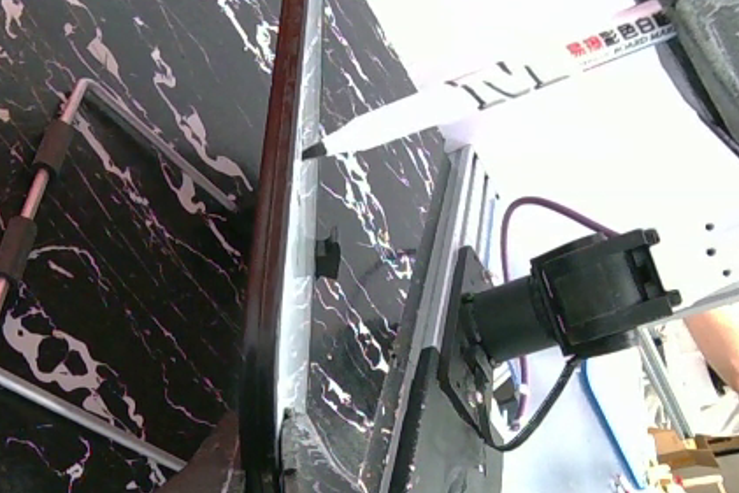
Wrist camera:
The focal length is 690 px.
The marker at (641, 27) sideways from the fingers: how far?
3.6 inches right

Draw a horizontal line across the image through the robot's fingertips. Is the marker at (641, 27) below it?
no

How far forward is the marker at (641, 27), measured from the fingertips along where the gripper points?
3.2 inches

